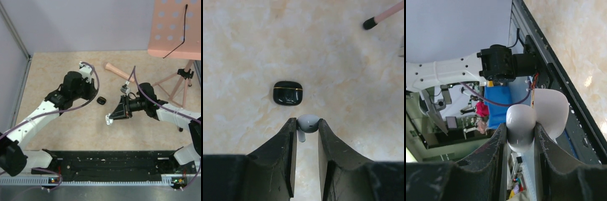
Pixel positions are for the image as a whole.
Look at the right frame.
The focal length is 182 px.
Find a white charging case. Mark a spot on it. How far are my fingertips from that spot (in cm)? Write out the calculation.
Where the fingertips would meet: pixel (522, 126), depth ≈ 14.9 cm
White charging case: pixel (521, 125), depth ≈ 12.6 cm
Forward = object depth - fingertip depth = 12.6 - 14.9 = -2.3 cm
Right of the fingertips ≈ 0.0 cm
Down from the fingertips ≈ -0.4 cm
Total distance = √(forward² + right² + down²) = √((-2.3)² + 0.0² + (-0.4)²) = 2.3 cm
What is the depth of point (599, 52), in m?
0.27
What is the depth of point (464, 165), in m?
0.07
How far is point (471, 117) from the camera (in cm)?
347.9
